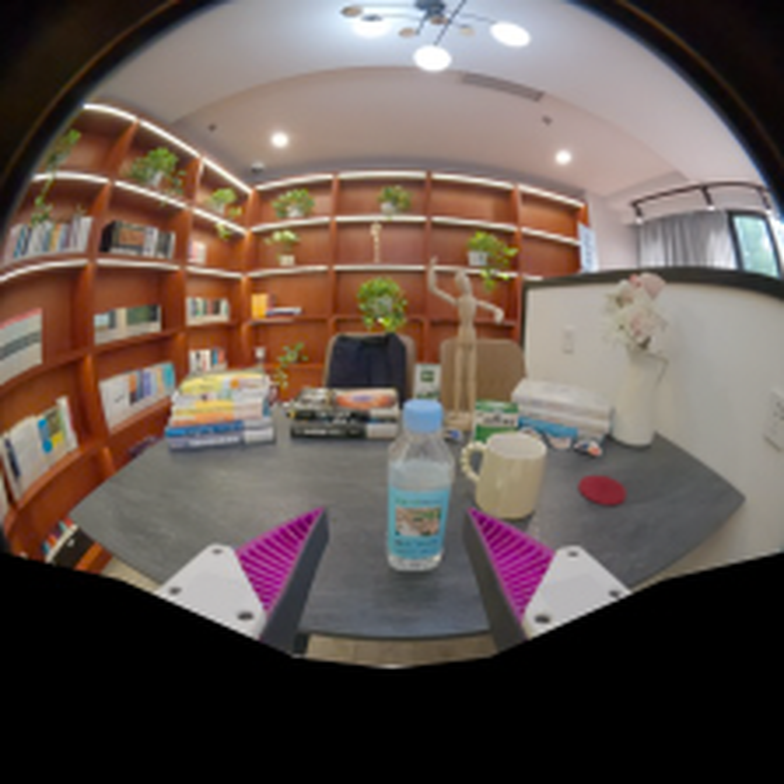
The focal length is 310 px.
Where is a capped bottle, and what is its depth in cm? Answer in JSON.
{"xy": [418, 488], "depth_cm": 22.4}
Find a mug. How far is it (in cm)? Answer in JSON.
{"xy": [512, 474], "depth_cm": 32.4}
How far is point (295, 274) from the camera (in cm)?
252.1
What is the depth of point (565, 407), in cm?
55.9
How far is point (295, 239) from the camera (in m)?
2.329
